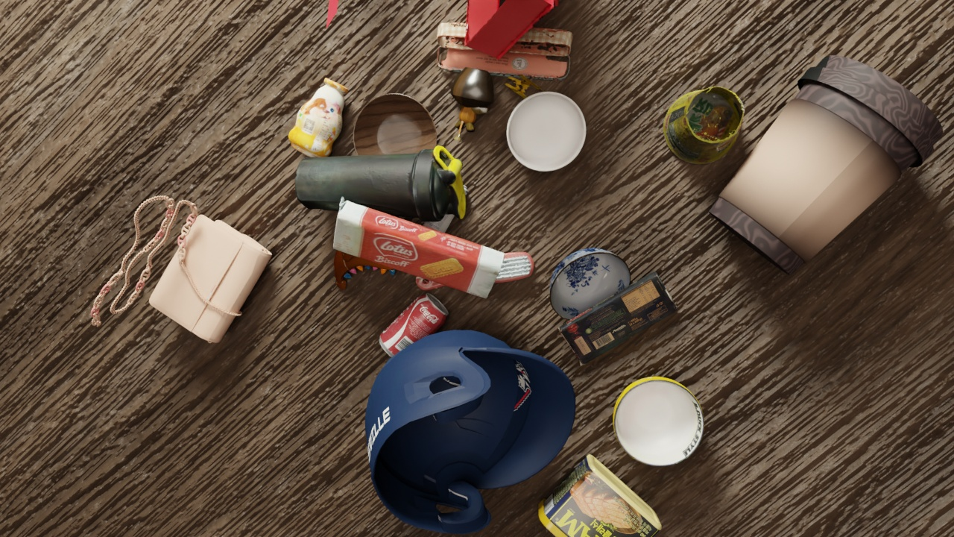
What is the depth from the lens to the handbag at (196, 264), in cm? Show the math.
Edge pixels: (159, 195), (99, 326)
Real size parallel to the image plane: about 19.8 cm
Size in pixels = sqrt((159 - 99)^2 + (326 - 195)^2) = 144 px
Focal length: about 680 px
Depth = focal length * real size / size in pixels = 680 * 19.8 / 144 = 93.5 cm
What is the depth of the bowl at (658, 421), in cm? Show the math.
Edge pixels: (613, 421), (703, 421)
Real size parallel to the image plane: about 12.3 cm
Size in pixels = 703 - 613 = 90 px
Depth = focal length * real size / size in pixels = 680 * 12.3 / 90 = 92.9 cm
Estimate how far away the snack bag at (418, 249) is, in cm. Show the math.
Edge pixels: (336, 222), (497, 275)
Real size parallel to the image plane: about 22.6 cm
Size in pixels = sqrt((497 - 336)^2 + (275 - 222)^2) = 169 px
Depth = focal length * real size / size in pixels = 680 * 22.6 / 169 = 90.9 cm
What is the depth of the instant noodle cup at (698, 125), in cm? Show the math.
Edge pixels: (662, 124), (741, 124)
Real size parallel to the image plane: about 10.0 cm
Size in pixels = 741 - 662 = 79 px
Depth = focal length * real size / size in pixels = 680 * 10.0 / 79 = 86.1 cm
